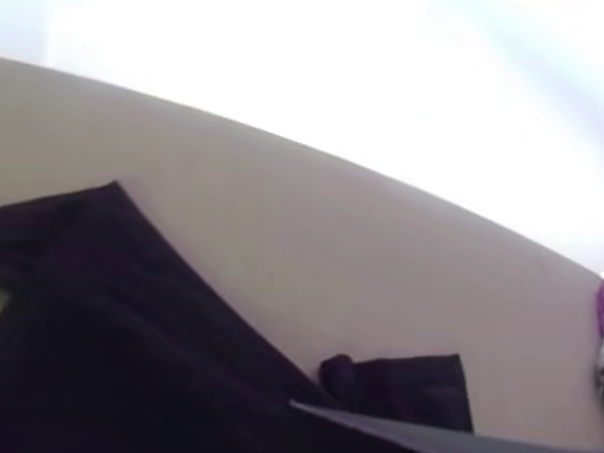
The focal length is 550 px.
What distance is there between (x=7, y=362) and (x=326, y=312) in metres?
0.26

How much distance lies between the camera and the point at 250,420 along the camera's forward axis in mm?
359

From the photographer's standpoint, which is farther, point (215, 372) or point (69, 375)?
point (215, 372)

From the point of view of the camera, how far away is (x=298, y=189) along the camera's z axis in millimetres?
528

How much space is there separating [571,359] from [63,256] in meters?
0.62

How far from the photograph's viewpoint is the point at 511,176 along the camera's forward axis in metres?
0.99

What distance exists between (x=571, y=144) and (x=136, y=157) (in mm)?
826

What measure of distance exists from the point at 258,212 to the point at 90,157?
0.15 metres

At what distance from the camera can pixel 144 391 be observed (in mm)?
324

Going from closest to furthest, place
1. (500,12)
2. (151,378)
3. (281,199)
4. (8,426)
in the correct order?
1. (8,426)
2. (151,378)
3. (281,199)
4. (500,12)

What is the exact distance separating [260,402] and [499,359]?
309mm

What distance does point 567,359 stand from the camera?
2.116ft

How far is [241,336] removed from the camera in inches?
15.12

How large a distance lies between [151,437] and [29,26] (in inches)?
22.99

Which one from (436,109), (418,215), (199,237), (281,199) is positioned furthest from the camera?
(436,109)

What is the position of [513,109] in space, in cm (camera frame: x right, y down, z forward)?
(36.6, -19.4, 87.1)

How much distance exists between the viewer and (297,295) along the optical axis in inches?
17.76

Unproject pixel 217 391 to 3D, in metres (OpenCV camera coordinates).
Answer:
(-0.054, 0.109, 0.354)

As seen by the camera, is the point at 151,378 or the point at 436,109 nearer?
the point at 151,378

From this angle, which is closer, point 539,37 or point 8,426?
point 8,426

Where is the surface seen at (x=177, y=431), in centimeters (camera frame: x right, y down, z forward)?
(-7.4, 12.8, 32.3)

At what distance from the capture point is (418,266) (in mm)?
562

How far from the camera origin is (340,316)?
0.46 metres
